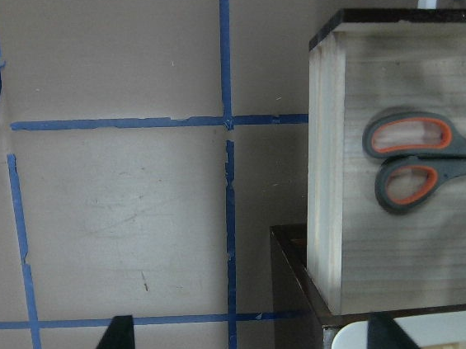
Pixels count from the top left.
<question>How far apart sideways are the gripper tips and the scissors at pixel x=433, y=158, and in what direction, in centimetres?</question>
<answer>16.1 cm right</answer>
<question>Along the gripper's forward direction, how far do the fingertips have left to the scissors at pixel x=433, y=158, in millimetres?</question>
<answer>160 mm</answer>
